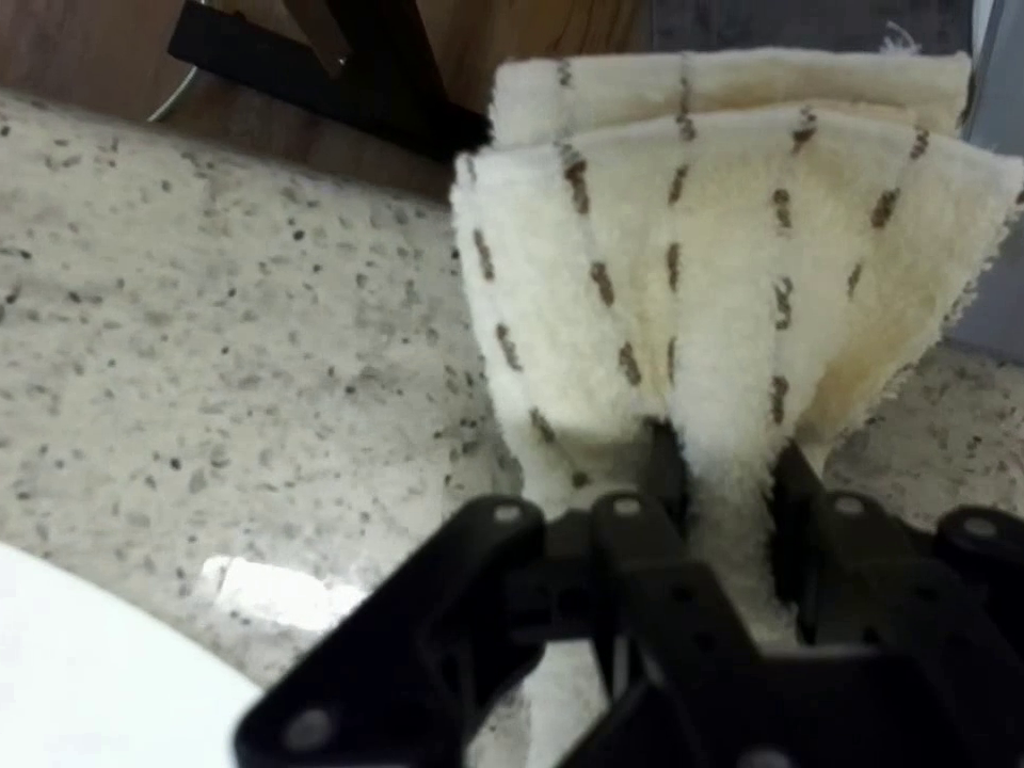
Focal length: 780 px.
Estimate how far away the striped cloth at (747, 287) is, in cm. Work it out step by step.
Real size: about 9.1 cm
Edge pixels: (482, 147), (907, 372)
Apparent size = sqrt((907 - 482)^2 + (372 - 147)^2) = 481 px
Depth = focal length * real size / apparent size = 780 * 9.1 / 481 = 14.8 cm
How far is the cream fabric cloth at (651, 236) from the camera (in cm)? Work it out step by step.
Real size: about 9.1 cm
Edge pixels: (483, 147), (905, 371)
Apparent size = sqrt((905 - 483)^2 + (371 - 147)^2) = 478 px
Depth = focal length * real size / apparent size = 780 * 9.1 / 478 = 14.8 cm
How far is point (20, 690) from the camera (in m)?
0.18
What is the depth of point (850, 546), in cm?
11.4
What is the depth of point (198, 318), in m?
0.18
